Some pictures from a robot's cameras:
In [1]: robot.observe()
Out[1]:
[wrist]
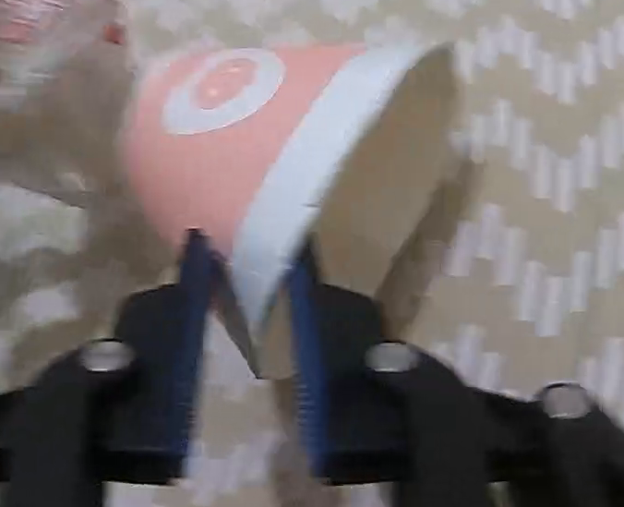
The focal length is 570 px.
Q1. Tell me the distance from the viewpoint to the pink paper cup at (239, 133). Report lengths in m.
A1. 0.122 meters.

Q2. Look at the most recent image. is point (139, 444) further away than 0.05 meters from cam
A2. Yep.

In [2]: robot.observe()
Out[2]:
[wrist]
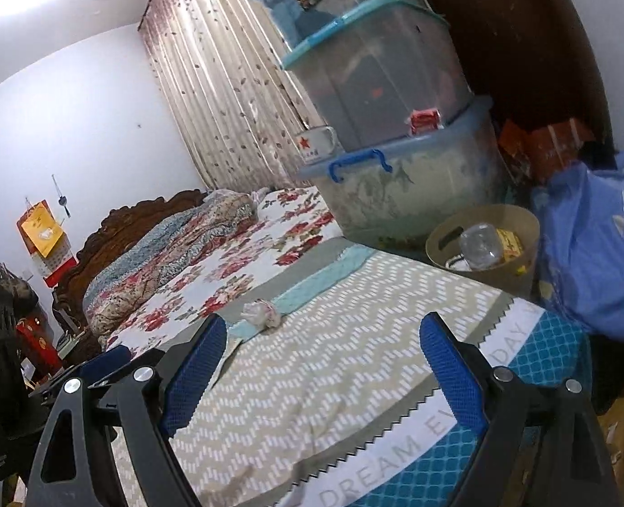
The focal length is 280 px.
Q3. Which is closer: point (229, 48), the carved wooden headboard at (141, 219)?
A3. Point (229, 48).

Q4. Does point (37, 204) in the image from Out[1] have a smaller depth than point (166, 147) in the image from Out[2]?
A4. Yep.

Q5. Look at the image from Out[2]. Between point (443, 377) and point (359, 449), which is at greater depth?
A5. Point (359, 449).

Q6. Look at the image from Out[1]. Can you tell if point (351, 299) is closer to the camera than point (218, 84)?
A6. Yep.

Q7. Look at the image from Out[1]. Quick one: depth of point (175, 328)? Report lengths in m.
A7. 0.088 meters.

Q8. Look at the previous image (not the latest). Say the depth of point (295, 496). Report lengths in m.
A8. 0.150 meters.

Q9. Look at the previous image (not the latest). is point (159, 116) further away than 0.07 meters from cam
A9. Yep.

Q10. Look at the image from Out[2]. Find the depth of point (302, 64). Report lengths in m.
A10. 0.576 meters.

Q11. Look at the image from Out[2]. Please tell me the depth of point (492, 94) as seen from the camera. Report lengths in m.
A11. 0.947 meters.

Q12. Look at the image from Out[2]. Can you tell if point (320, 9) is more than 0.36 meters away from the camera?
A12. Yep.

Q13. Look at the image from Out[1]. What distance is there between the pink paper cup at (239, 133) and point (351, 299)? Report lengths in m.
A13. 0.047 meters.

